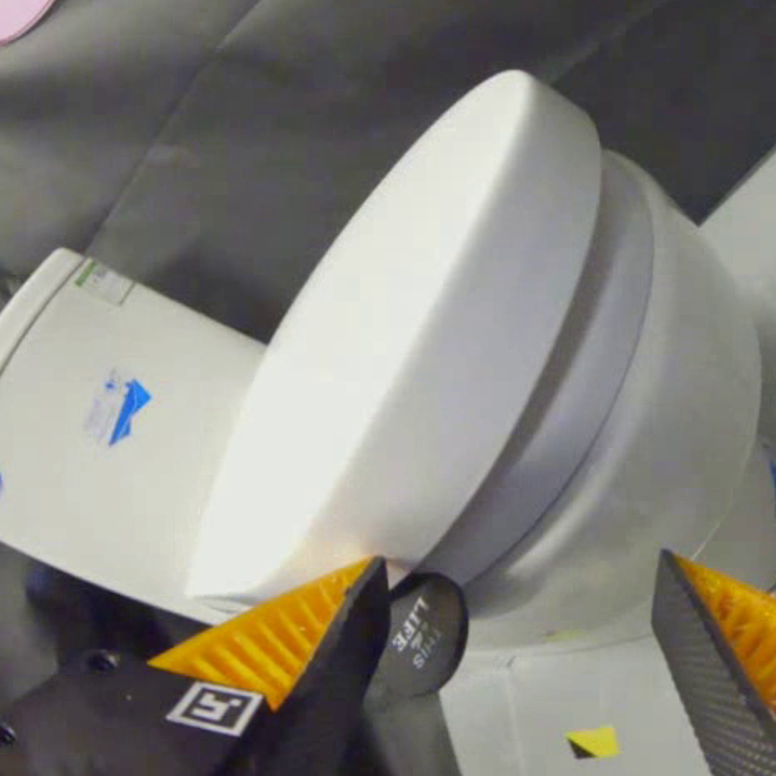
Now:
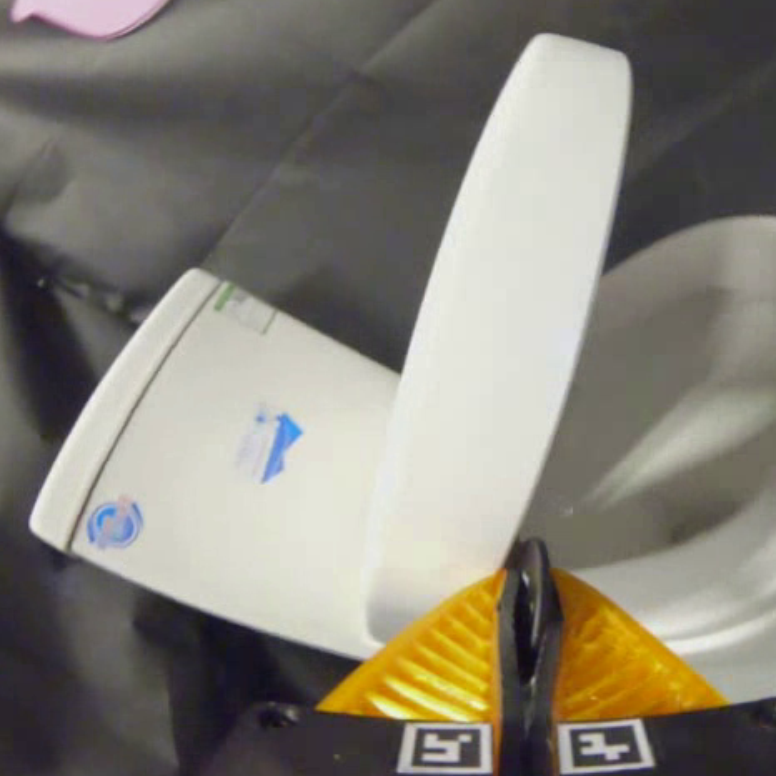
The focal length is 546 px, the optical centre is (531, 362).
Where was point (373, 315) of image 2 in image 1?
[247, 285]
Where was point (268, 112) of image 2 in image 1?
[140, 96]
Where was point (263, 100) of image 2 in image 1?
[136, 86]
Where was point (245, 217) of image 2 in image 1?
[125, 198]
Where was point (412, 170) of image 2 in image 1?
[268, 140]
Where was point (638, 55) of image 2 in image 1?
[490, 8]
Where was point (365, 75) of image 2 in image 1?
[222, 53]
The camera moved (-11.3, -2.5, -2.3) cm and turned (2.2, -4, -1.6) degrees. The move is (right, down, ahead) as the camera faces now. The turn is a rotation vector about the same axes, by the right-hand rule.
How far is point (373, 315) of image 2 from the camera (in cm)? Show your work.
In image 1: (247, 285)
Lens distortion: too large to triangulate
Depth by eye ~ 65.3 cm
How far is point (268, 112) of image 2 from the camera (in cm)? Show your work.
In image 1: (140, 96)
Lens distortion: too large to triangulate
Depth by eye ~ 48.4 cm
